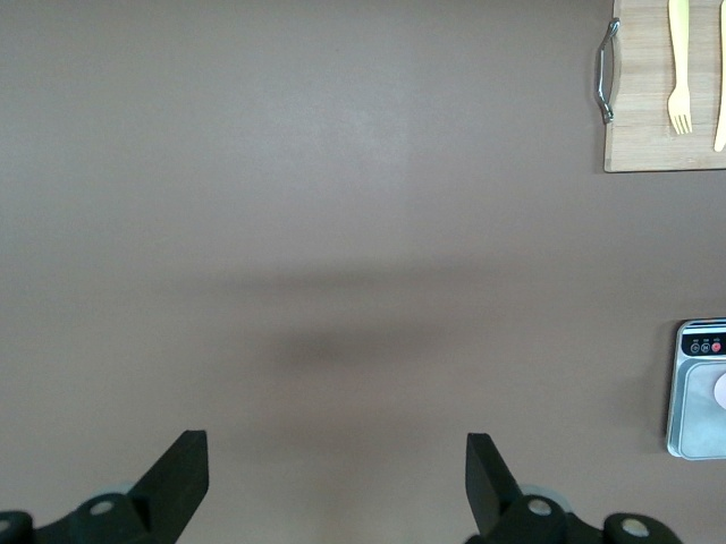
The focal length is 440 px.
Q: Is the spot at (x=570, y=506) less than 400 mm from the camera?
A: No.
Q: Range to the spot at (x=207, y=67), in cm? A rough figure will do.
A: 52 cm or so.
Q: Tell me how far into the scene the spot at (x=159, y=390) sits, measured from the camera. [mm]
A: Roughly 592 mm from the viewpoint.
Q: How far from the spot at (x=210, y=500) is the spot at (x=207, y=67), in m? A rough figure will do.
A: approx 0.58 m
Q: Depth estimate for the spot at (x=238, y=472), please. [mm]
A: Maybe 619 mm.
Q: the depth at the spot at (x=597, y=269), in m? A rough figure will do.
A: Estimated at 0.58 m.
